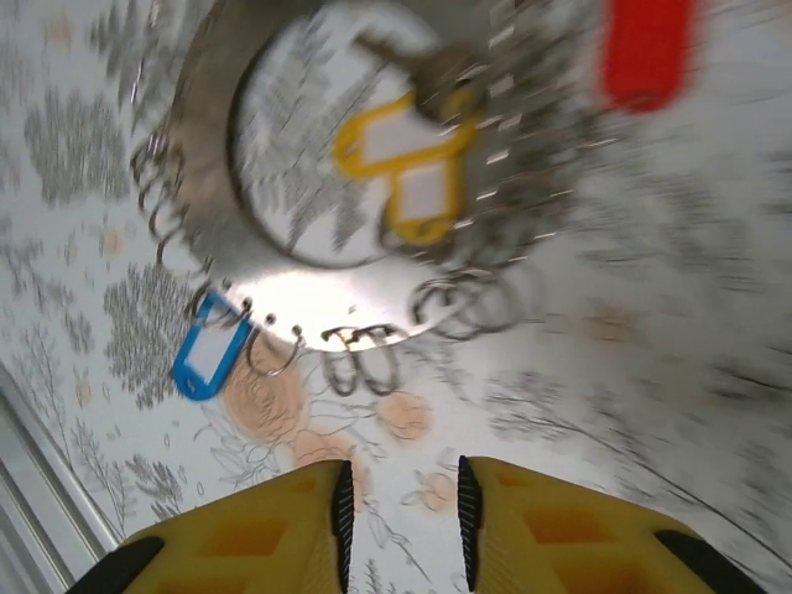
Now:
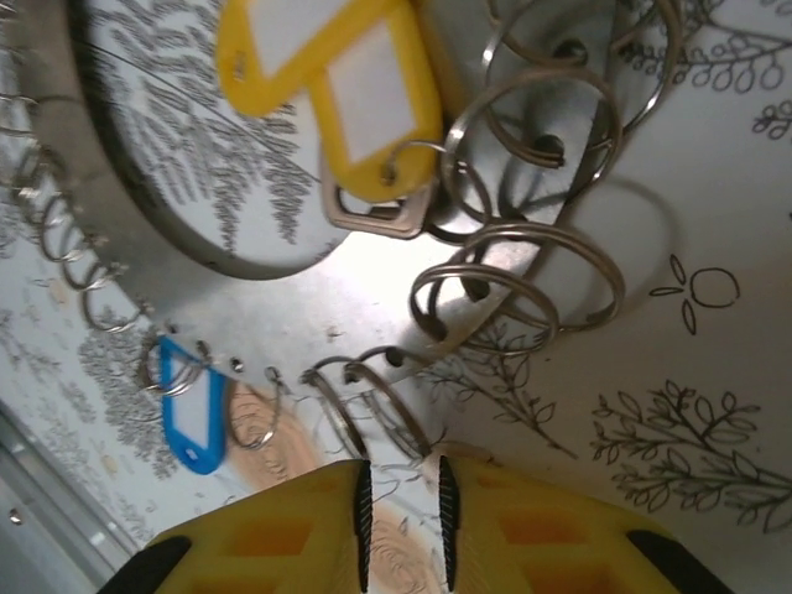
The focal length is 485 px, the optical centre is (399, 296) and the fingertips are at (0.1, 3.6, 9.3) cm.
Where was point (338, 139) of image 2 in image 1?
[399, 205]
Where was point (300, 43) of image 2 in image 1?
[393, 154]
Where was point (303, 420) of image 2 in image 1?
[301, 368]
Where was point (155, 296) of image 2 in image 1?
[221, 261]
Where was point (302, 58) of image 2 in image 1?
[391, 162]
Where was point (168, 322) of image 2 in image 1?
[225, 280]
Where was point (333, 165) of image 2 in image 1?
[390, 217]
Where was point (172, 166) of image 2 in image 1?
[269, 186]
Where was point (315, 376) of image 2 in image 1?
[330, 335]
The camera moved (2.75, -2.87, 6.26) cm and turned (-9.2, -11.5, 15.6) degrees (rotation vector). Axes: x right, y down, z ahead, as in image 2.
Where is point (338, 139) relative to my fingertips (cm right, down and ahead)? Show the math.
In image 1: (399, 205)
Lens distortion: small
With the camera's turn undone = (399, 205) rotated by (9.2, 11.5, -15.6) degrees = (462, 110)
Shift in x = 462 - 338 = 124 px
Pixels from centre = 462 - 399 = 63 px
Depth = (focal length * move right - pixels from centre * move ahead) / shift = (485 * 2.75 - 63 * 6.26) / 124 = (1333.75 - 394.38) / 124 = 939.37 / 124 = 7.6 cm
Right of the camera = (x - centre x) * depth / focal length = (338 - 399) * 7.6 / 485 = -1.0 cm
Down from the camera = (y - centre y) * depth / focal length = (139 - 296) * 7.6 / 485 = -2.5 cm
Offset = (right, down, depth) - fingertips = (-1.0, -2.5, 7.6) - (0.1, 3.6, 9.3) = (-1.1, -6.1, -1.7) cm
Between the fingers? no
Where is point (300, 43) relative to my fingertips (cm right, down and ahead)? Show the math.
In image 1: (393, 154)
Lens distortion: small
With the camera's turn undone = (393, 154) rotated by (9.2, 11.5, -15.6) degrees = (441, 57)
Shift in x = 441 - 300 = 141 px
Pixels from centre = 441 - 399 = 42 px
Depth = (focal length * move right - pixels from centre * move ahead) / shift = (485 * 2.75 - 42 * 6.26) / 141 = (1333.75 - 262.92) / 141 = 1070.83 / 141 = 7.6 cm
Right of the camera = (x - centre x) * depth / focal length = (300 - 399) * 7.6 / 485 = -1.6 cm
Down from the camera = (y - centre y) * depth / focal length = (43 - 296) * 7.6 / 485 = -4.0 cm
Offset = (right, down, depth) - fingertips = (-1.6, -4.0, 7.6) - (0.1, 3.6, 9.3) = (-1.7, -7.6, -1.7) cm
Between the fingers? no
